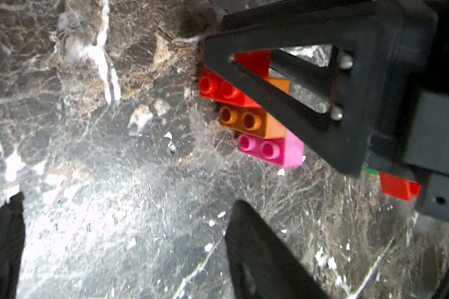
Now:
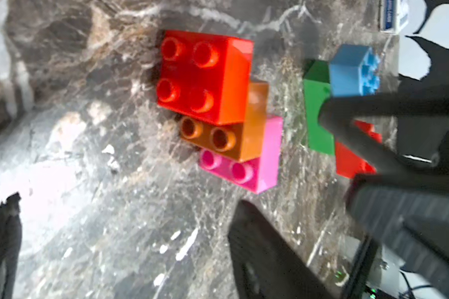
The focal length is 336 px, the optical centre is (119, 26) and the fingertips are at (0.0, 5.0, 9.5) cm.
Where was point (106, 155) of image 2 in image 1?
[166, 139]
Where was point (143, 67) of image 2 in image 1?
[192, 79]
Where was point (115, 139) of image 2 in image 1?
[173, 128]
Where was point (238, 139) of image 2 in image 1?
[263, 121]
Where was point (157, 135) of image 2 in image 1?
[204, 131]
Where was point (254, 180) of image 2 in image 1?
[280, 157]
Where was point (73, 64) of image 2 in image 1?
[144, 72]
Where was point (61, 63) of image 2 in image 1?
[137, 71]
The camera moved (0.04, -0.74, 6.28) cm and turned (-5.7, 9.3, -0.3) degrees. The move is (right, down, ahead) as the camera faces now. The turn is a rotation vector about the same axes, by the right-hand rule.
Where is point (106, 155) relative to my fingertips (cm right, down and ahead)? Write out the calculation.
In image 1: (166, 139)
Lens distortion: small
With the camera's turn undone = (166, 139) rotated by (5.7, -9.3, 0.3) degrees = (110, 102)
Shift in y = 102 - 155 = -53 px
Pixels from centre = 102 - 26 = 76 px
Depth = (focal length * move down - pixels from centre * move ahead) / shift = (336 * (-0.74) - 76 * 6.28) / (-53) = (-248.64 - 477.28) / (-53) = -725.92 / (-53) = 13.7 cm
Right of the camera ≈ -0.5 cm
Down from the camera ≈ 5.0 cm
Offset = (right, down, depth) - fingertips = (-0.5, 5.0, 13.7) - (0.0, 5.0, 9.5) = (-0.5, 0.0, 4.2) cm
Between the fingers? no
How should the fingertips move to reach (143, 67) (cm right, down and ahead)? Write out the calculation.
In image 1: (192, 79)
Lens distortion: small, but non-square pixels can throw off triangulation
Estimated depth ≈ 14.2 cm
Right of the camera = (x - centre x) * depth / focal length = (143 - 119) * 14.2 / 336 = 1.0 cm
Down from the camera = (y - centre y) * depth / focal length = (67 - 26) * 14.2 / 336 = 1.7 cm
Offset = (right, down, depth) - fingertips = (1.0, 1.7, 14.2) - (0.0, 5.0, 9.5) = (1.0, -3.3, 4.7) cm
Between the fingers? no
